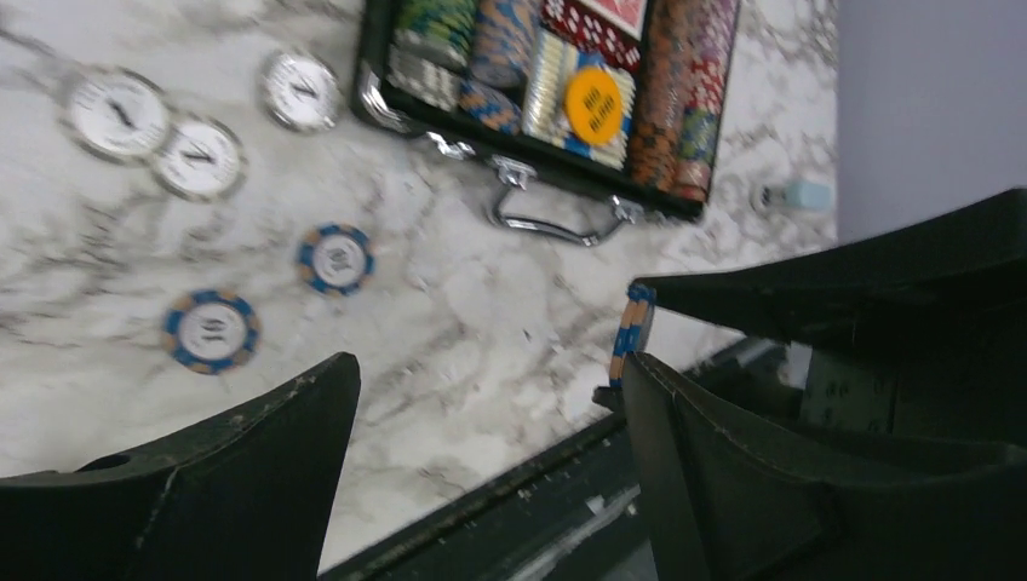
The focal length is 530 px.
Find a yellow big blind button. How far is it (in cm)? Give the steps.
Position in the image: (594, 108)
Endpoints: (593, 67), (593, 145)
Apparent size = 145 - 67 = 78 px
Real size ≈ 5.0 cm
Depth = focal length · real size / apparent size = 530 · 5.0 / 78 = 34.0 cm
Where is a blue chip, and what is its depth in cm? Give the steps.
Position in the image: (212, 323)
Endpoints: (172, 306), (251, 355)
Apparent size = √((251 - 172)² + (355 - 306)²) = 93 px
Real size ≈ 4.2 cm
Depth = focal length · real size / apparent size = 530 · 4.2 / 93 = 23.9 cm
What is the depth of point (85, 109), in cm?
21.5
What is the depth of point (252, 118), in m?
0.256
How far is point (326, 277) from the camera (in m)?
0.280
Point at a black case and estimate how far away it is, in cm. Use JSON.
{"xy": [526, 160], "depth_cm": 31.6}
